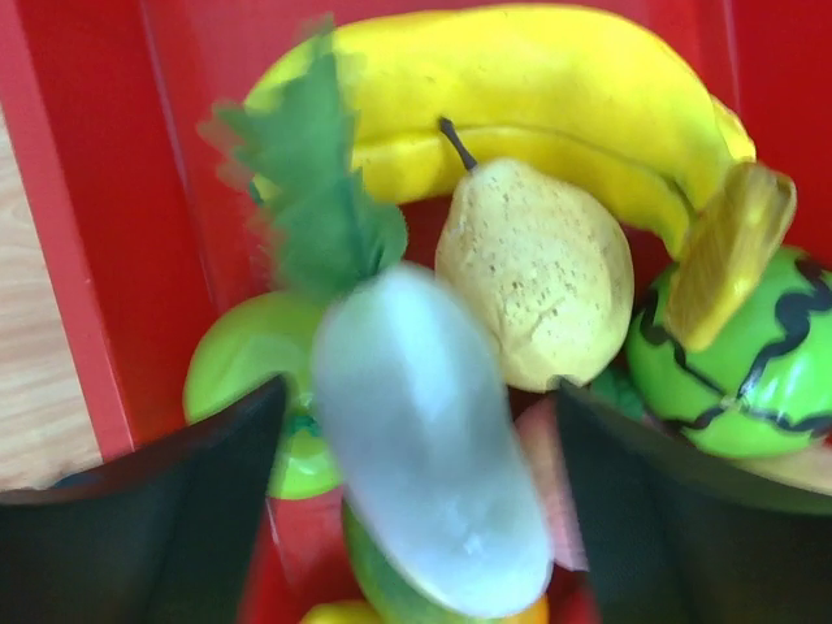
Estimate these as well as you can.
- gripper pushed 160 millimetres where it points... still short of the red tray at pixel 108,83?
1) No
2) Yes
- 1) No
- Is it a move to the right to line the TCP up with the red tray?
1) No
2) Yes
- 1) No
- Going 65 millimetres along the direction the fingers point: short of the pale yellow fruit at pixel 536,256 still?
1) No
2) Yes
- 1) No
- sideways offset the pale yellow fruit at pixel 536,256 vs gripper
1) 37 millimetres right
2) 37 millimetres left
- 1) 37 millimetres right
